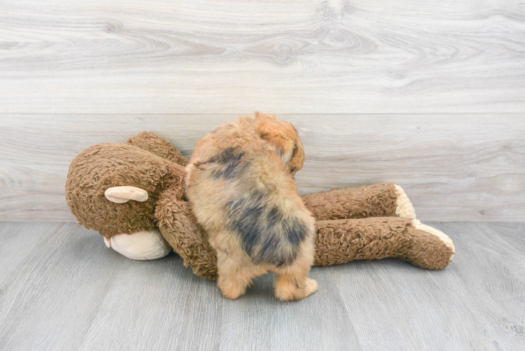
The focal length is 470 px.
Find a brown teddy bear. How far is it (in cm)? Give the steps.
Position in the image: (167, 220)
Edge pixels: (66, 188), (451, 241)
Apparent span = √((451 - 66)² + (241 - 188)²) = 389 px
Real span ≈ 56.5 cm
Depth = focal length × real span / apparent span = 470 × 56.5 / 389 = 68.3 cm
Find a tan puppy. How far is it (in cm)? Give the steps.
Position in the image: (253, 206)
Edge pixels: (234, 122), (277, 297)
Apparent span = √((277 - 234)² + (297 - 122)²) = 180 px
Real span ≈ 22.9 cm
Depth = focal length × real span / apparent span = 470 × 22.9 / 180 = 59.8 cm
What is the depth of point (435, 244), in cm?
68.3
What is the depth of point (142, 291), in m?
0.64
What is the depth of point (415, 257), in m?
0.69
